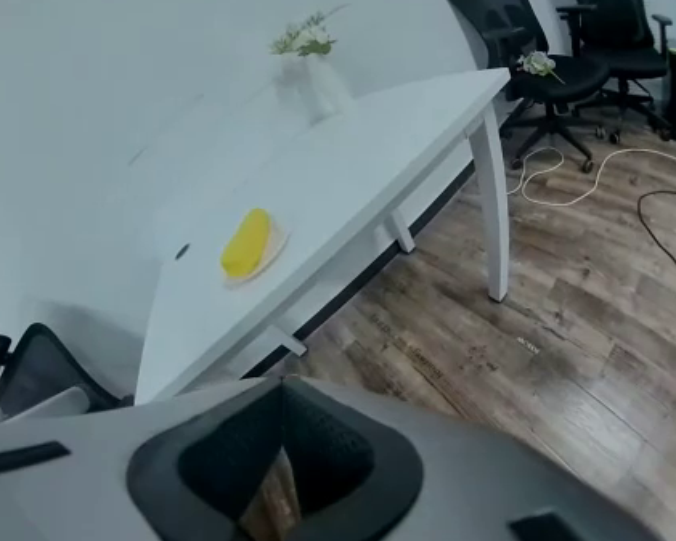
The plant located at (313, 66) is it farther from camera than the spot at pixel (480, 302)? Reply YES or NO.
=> NO
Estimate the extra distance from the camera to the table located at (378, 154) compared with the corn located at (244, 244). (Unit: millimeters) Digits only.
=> 69
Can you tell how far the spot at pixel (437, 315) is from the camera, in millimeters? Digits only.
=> 1039
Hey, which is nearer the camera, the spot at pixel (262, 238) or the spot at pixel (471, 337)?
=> spot at pixel (262, 238)
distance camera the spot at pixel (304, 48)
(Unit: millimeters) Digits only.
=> 571
